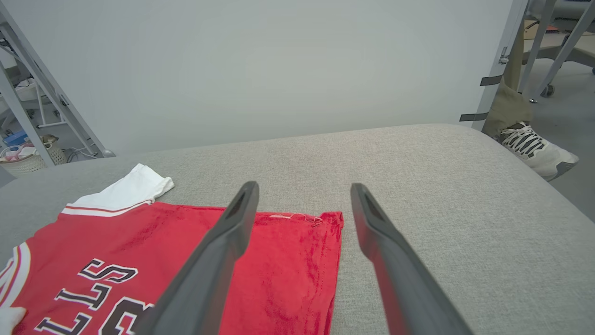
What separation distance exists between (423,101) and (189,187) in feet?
1.90

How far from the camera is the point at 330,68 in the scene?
0.56 meters

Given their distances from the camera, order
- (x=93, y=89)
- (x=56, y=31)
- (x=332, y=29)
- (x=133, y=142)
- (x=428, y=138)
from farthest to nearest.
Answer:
(x=133, y=142)
(x=93, y=89)
(x=56, y=31)
(x=332, y=29)
(x=428, y=138)

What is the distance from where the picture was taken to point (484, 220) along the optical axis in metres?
0.27

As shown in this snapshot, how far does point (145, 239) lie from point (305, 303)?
0.22 m

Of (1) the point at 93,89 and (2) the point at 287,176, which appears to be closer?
(2) the point at 287,176

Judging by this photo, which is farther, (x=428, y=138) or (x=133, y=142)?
(x=133, y=142)

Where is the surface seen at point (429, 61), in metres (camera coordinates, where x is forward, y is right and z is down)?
(0.527, 0.306, -0.245)

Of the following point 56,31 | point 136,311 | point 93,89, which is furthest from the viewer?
point 93,89

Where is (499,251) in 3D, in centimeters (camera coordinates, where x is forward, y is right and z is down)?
(23.4, 21.0, 8.8)

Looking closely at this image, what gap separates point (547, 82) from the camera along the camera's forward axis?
1196 millimetres

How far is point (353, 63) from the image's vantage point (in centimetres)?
54.8

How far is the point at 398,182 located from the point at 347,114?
34.9 cm

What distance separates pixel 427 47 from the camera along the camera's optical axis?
509mm

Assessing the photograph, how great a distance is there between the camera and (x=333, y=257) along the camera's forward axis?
9.53 inches

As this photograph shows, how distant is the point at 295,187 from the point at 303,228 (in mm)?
78

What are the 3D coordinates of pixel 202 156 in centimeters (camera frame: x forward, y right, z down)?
(45.8, -18.9, -2.3)

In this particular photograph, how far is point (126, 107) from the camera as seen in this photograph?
700 mm

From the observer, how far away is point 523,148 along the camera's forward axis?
0.67 meters

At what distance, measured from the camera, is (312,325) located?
19.8 centimetres

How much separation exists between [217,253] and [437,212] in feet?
0.95

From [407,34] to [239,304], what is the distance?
23.06 inches

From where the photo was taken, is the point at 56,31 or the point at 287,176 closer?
the point at 287,176
